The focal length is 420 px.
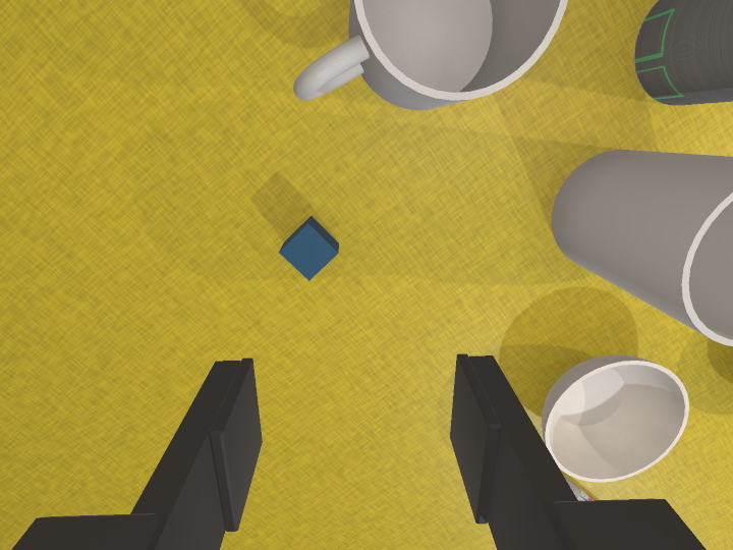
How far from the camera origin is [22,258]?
0.269 meters

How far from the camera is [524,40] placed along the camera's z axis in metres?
0.189

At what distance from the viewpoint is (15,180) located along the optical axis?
0.833 feet

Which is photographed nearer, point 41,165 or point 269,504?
point 41,165

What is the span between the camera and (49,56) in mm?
234

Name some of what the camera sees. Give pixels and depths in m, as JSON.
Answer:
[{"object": "bowl", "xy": [613, 418], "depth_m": 0.330}, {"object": "mug", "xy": [435, 49], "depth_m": 0.240}, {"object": "block", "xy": [309, 248], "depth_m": 0.252}]

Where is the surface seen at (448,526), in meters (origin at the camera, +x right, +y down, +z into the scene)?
(0.071, 0.219, 0.365)

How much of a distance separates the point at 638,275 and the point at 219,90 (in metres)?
0.246

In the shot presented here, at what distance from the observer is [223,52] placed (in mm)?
238

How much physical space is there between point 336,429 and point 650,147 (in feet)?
0.963

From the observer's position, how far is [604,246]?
225 millimetres

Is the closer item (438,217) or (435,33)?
(435,33)

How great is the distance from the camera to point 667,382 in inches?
11.63

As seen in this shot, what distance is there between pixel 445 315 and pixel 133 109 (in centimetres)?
23.6

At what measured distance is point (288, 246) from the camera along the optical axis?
25.1 cm

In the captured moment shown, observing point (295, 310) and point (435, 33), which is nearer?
point (435, 33)

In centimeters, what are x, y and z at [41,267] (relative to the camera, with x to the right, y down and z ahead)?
(-21.1, -0.5, 27.2)

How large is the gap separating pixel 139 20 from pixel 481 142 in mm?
207
